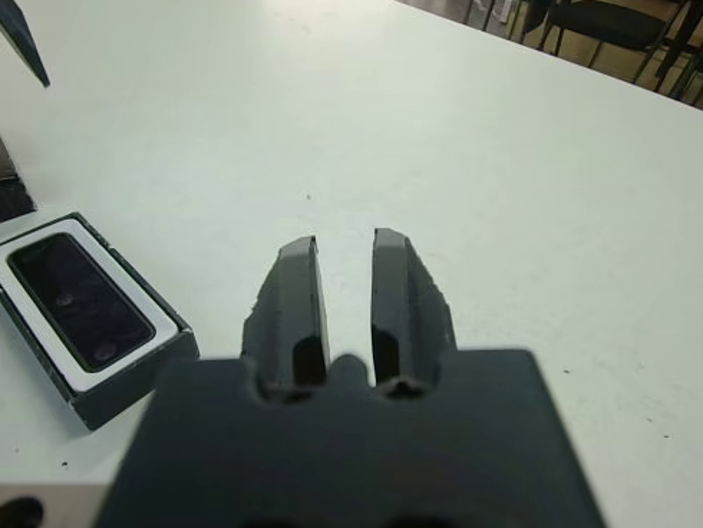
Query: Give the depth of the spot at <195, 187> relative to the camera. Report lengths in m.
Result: about 0.287 metres
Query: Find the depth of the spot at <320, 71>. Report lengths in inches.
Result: about 17.9 inches
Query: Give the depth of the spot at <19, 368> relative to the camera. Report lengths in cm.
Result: about 18.5 centimetres
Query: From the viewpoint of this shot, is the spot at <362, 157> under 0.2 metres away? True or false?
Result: false
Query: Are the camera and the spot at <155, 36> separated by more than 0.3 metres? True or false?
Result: true
